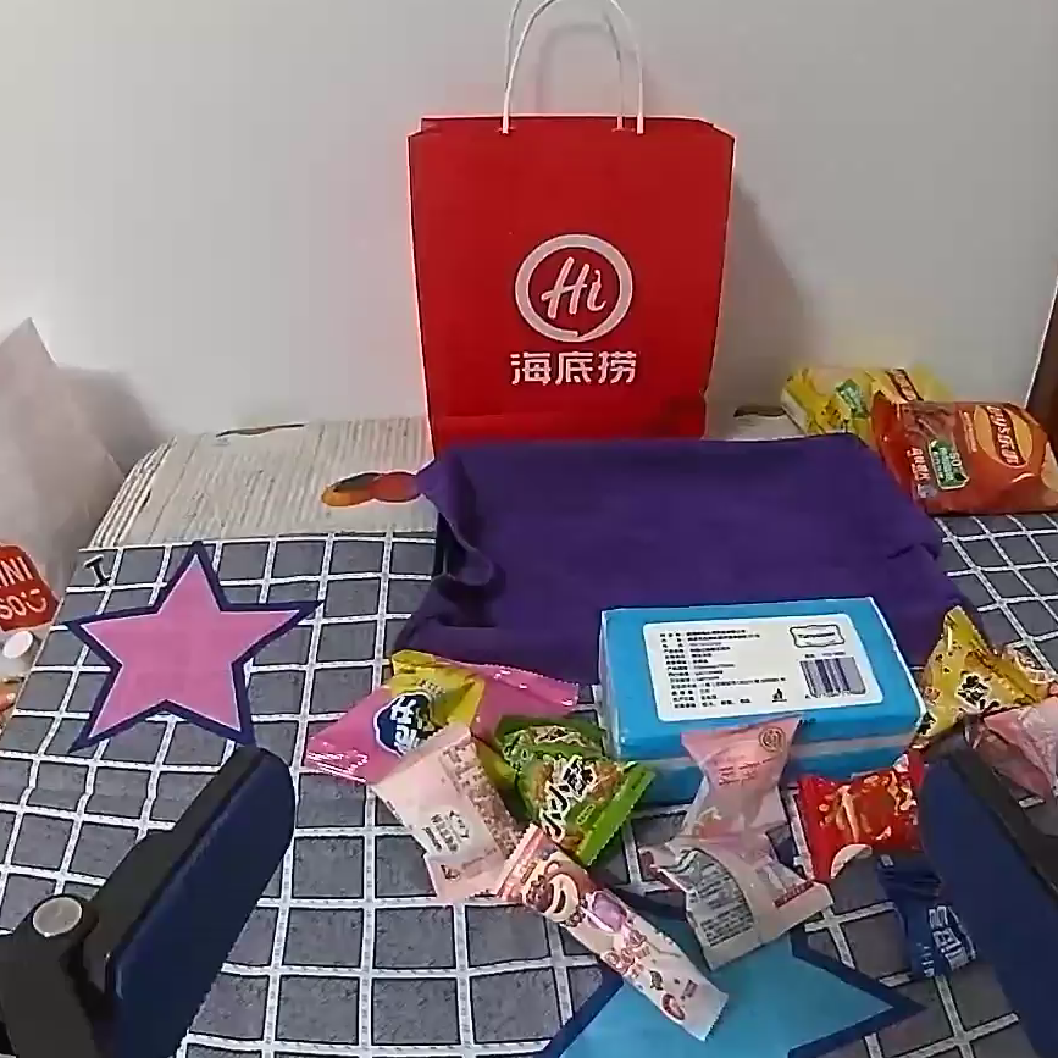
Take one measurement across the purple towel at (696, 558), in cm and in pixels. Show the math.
Physical span ≈ 33.1 cm
Edges: (448, 564), (937, 554)
Span in pixels = √((937 − 448)² + (564 − 554)²) = 489 px
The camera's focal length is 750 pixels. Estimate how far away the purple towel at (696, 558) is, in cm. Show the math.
Depth = focal length × physical span ÷ span in pixels = 750 × 33.1 ÷ 489 = 50.8 cm
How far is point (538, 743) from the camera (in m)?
0.34
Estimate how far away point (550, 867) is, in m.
0.31
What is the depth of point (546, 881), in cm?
30.5
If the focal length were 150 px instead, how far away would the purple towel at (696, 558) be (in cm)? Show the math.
Depth = focal length × physical span ÷ span in pixels = 150 × 33.1 ÷ 489 = 10.2 cm
